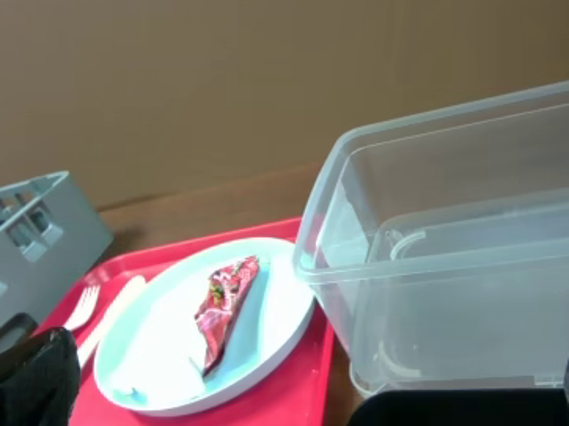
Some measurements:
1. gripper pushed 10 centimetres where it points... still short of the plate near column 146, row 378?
yep
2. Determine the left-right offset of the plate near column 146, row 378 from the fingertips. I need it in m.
0.132 metres to the left, more or less.
